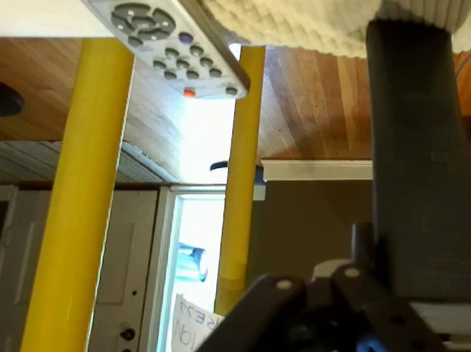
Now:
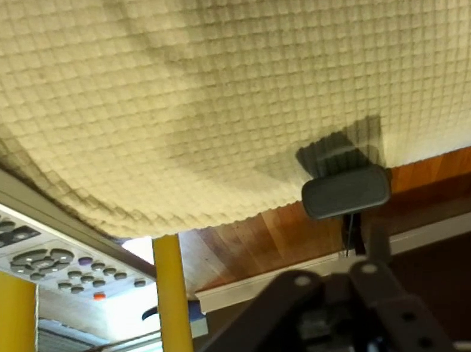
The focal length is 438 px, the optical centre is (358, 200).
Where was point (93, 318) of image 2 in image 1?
[169, 155]
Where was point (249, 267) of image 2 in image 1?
[316, 150]
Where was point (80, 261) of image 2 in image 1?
[181, 37]
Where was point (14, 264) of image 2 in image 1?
[115, 14]
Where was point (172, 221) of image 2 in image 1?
[281, 26]
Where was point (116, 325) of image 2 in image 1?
[187, 169]
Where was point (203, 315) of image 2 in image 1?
[264, 182]
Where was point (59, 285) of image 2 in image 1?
[154, 63]
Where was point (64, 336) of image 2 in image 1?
[142, 163]
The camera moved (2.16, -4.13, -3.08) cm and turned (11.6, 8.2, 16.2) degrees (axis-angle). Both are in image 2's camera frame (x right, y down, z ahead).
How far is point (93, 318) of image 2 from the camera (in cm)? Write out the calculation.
Match in image 1: (169, 155)
Lens distortion: small
Without the rotation = (169, 155) rotated by (-11.6, -8.2, -16.2) degrees = (94, 312)
Parallax in y = 312 − 318 = -6 px, too small to triangulate
Depth ≈ 224.2 cm
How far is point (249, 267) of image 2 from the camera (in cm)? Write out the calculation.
Match in image 1: (316, 150)
Lens distortion: small
Without the rotation = (316, 150) rotated by (-11.6, -8.2, -16.2) degrees = (252, 261)
Parallax in y = 261 − 267 = -6 px, too small to triangulate
Depth ≈ 226.5 cm
